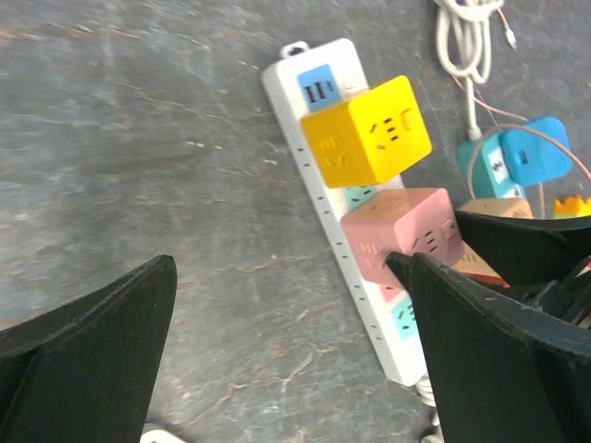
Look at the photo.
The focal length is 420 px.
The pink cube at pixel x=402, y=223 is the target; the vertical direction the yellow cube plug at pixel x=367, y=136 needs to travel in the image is down.
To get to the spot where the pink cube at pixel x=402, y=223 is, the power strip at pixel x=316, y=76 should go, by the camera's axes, 57 mm to the right, 110 mm down and 31 mm back.
